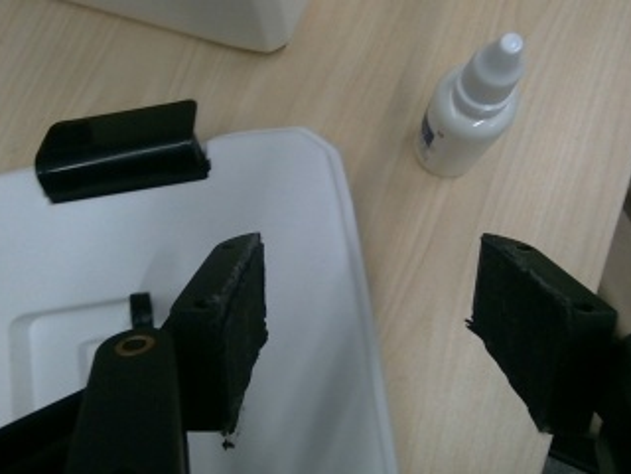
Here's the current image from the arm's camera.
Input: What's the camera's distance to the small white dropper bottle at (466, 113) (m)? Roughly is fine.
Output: 0.15 meters.
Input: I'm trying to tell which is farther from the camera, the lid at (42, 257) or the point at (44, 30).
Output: The point at (44, 30).
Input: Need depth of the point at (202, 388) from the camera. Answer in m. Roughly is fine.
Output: 0.07 meters.
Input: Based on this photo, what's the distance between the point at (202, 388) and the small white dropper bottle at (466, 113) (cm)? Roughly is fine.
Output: 12 centimeters.
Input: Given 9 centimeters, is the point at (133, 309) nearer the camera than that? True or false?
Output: False.
